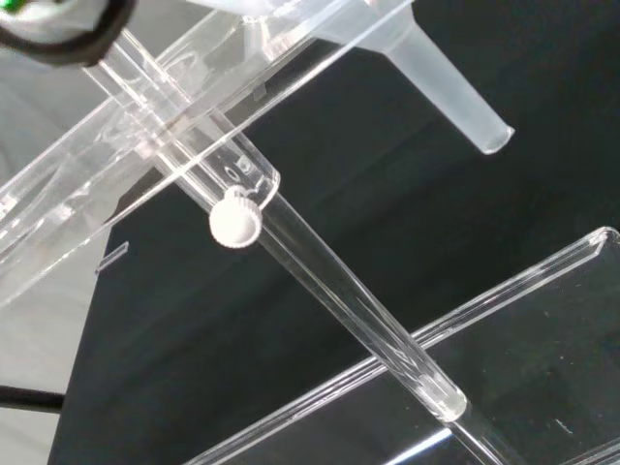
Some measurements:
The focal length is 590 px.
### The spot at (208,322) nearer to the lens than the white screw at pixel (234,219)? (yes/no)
No.

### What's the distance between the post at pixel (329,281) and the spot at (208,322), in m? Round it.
0.26 m.

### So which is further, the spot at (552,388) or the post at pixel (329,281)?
The spot at (552,388).

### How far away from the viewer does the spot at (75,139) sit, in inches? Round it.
8 in.

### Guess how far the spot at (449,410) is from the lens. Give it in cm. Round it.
25 cm.

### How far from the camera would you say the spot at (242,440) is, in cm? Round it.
33 cm.

